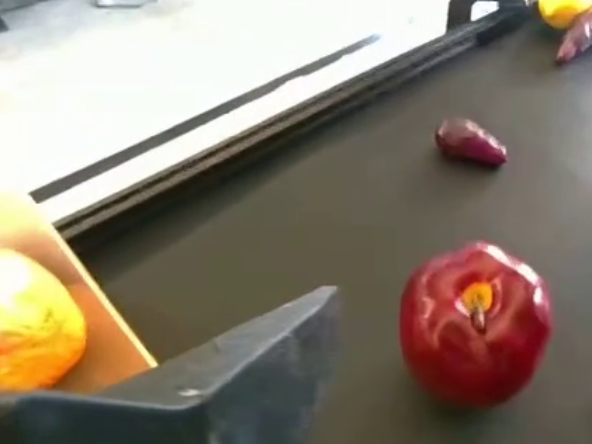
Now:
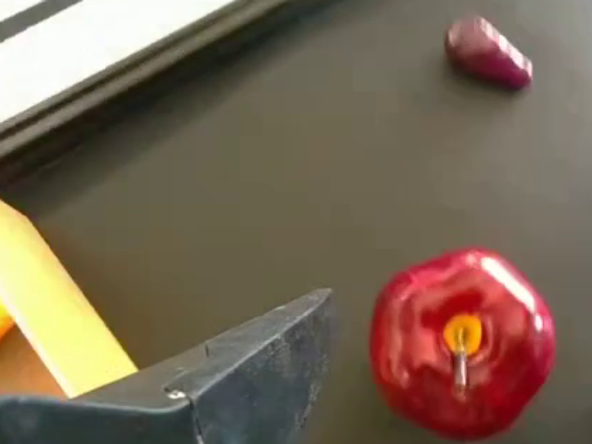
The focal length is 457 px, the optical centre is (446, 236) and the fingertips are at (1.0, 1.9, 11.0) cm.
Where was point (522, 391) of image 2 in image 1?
[532, 343]
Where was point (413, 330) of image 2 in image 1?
[439, 296]
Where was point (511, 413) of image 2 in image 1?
[523, 369]
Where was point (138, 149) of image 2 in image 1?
[182, 231]
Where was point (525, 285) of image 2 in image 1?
[523, 266]
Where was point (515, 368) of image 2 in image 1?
[523, 326]
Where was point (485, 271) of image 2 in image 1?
[492, 253]
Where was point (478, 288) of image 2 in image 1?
[487, 265]
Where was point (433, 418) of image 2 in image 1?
[459, 369]
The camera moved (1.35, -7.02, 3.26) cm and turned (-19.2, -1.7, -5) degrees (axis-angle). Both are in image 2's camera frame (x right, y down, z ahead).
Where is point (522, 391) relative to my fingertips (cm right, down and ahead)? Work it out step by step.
Same point in image 1: (532, 343)
Lens distortion: small
With the camera's turn undone = (532, 343) rotated by (19.2, 1.7, 5) degrees = (541, 196)
Disparity in y = 196 − 391 = -195 px
Pixels from centre = 196 − 236 = -40 px
Depth = (focal length × move down − pixels from centre × move ahead) ÷ disparity = (457 × (-7.02) − (-40) × 3.26) ÷ (-195) = (-3208.14 − (-130.4)) ÷ (-195) = -3077.74 ÷ (-195) = 15.8 cm
Right of the camera = (x − centre x) × depth ÷ focal length = (522 − 446) × 15.8 ÷ 457 = 2.6 cm
Down from the camera = (y − centre y) × depth ÷ focal length = (391 − 236) × 15.8 ÷ 457 = 5.4 cm
From the fingertips = (right, down, depth) − fingertips = (2.6, 5.4, 15.8) − (1.0, 1.9, 11.0) = (1.6, 3.5, 4.8) cm
Between the fingers? no
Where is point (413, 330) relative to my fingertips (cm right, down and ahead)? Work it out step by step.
Same point in image 1: (439, 296)
Lens distortion: small
With the camera's turn undone = (439, 296) rotated by (19.2, 1.7, 5) degrees = (454, 141)
Disparity in y = 141 − 330 = -189 px
Pixels from centre = 141 − 236 = -95 px
Depth = (focal length × move down − pixels from centre × move ahead) ÷ disparity = (457 × (-7.02) − (-95) × 3.26) ÷ (-189) = (-3208.14 − (-309.7)) ÷ (-189) = -2898.44 ÷ (-189) = 15.3 cm
Right of the camera = (x − centre x) × depth ÷ focal length = (413 − 446) × 15.3 ÷ 457 = -1.1 cm
Down from the camera = (y − centre y) × depth ÷ focal length = (330 − 236) × 15.3 ÷ 457 = 3.1 cm
From the fingertips = (right, down, depth) − fingertips = (-1.1, 3.1, 15.3) − (1.0, 1.9, 11.0) = (-2.1, 1.2, 4.3) cm
Between the fingers? no
